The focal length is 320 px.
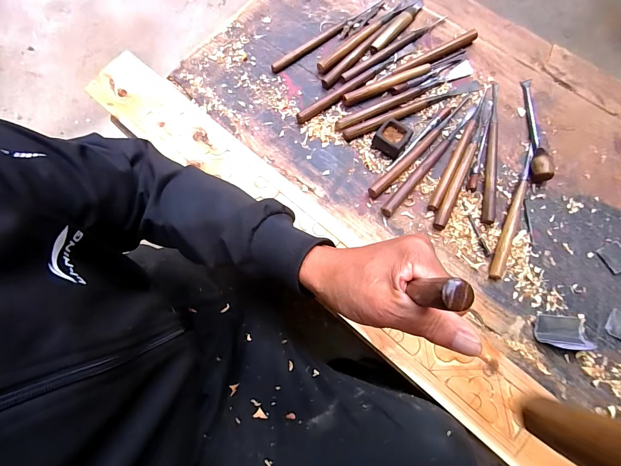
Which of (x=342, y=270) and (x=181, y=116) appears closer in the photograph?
(x=342, y=270)

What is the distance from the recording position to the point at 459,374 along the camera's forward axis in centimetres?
38.7

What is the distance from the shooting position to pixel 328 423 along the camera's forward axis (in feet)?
1.256

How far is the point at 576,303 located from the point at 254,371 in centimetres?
46.2

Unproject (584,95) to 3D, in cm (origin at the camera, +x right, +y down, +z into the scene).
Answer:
(45.6, -23.0, 53.4)

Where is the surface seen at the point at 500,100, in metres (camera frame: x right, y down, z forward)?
(0.320, -0.223, 0.536)

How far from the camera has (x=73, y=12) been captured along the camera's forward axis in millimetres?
1245

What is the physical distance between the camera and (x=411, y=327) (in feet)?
0.703

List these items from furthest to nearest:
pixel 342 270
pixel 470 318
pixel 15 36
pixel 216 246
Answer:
pixel 15 36 > pixel 470 318 > pixel 216 246 > pixel 342 270

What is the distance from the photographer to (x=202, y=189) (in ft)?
1.043

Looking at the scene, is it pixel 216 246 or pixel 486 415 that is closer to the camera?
pixel 216 246

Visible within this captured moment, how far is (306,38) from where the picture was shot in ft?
1.917

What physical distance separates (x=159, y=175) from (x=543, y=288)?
0.515 m

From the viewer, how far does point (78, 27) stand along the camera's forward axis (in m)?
1.200

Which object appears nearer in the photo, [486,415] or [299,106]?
[486,415]

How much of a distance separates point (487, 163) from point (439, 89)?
15.4cm

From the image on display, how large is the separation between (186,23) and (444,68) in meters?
1.089

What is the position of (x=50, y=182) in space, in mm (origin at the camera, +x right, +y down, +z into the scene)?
(-206, -40, 248)

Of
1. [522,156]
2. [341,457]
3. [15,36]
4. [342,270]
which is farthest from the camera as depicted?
[15,36]

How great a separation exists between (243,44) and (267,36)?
0.157 feet

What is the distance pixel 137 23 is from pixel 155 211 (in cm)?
129.3

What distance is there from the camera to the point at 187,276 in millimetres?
499

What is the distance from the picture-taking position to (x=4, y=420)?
0.538ft
